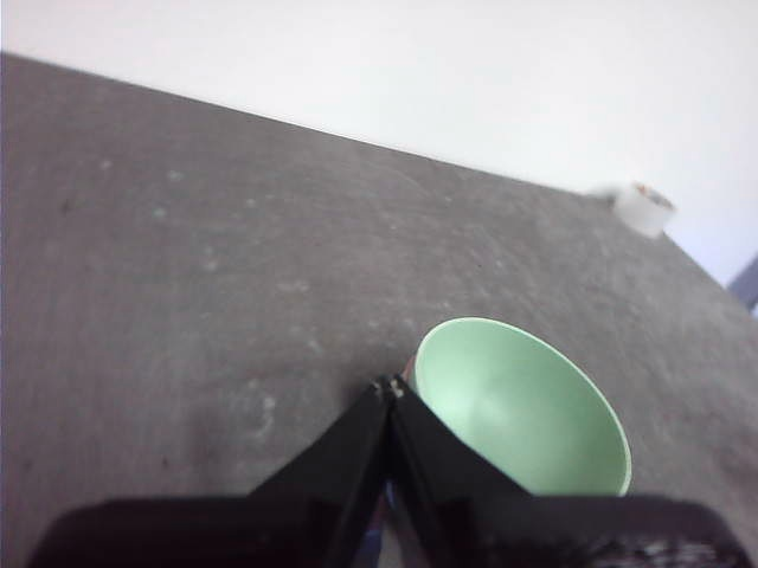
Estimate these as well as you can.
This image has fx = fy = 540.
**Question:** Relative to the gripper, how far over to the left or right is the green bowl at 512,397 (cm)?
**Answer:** right: 9.5

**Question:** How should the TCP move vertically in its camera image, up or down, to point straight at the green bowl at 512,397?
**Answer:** down

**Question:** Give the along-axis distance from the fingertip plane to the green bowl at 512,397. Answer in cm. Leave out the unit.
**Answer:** 24.2

